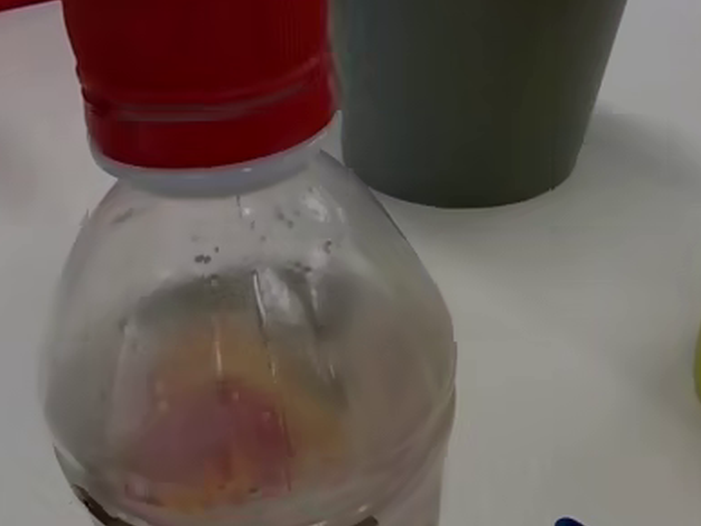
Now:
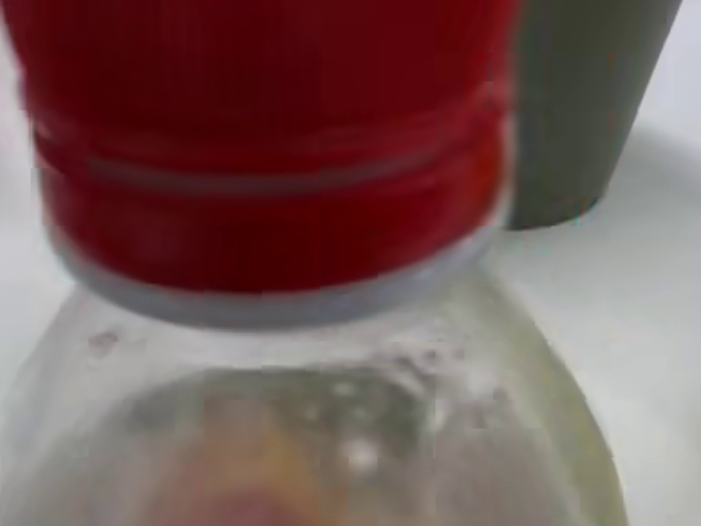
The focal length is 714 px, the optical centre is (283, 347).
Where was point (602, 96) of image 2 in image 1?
[560, 81]
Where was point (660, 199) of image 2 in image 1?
[626, 175]
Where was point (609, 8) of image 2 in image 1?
[559, 1]
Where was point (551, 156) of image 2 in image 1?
[518, 137]
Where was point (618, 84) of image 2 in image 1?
[575, 69]
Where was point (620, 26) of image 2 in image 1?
[571, 17]
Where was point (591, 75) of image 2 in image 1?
[548, 62]
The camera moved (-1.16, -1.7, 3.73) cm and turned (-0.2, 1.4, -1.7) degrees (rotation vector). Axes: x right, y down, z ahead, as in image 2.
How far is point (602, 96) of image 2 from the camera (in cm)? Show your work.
Match in image 1: (560, 81)
Lens distortion: small
Corrected for the turn = (560, 81) rotated by (0.2, -1.4, 1.7) degrees = (548, 89)
Shift in x = 548 - 602 = -54 px
Pixels from centre = 548 - 283 = 265 px
Depth = (focal length * move right - pixels from centre * move ahead) / shift = (714 * (-1.16) - 265 * 3.73) / (-54) = (-828.24 - 988.45) / (-54) = -1816.69 / (-54) = 33.6 cm
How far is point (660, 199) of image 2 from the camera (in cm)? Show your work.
Match in image 1: (626, 175)
Lens distortion: small
Corrected for the turn = (626, 175) rotated by (0.2, -1.4, 1.7) degrees = (610, 184)
Shift in x = 610 - 660 = -50 px
Pixels from centre = 610 - 283 = 327 px
Depth = (focal length * move right - pixels from centre * move ahead) / shift = (714 * (-1.16) - 327 * 3.73) / (-50) = (-828.24 - 1219.71) / (-50) = -2047.95 / (-50) = 41.0 cm
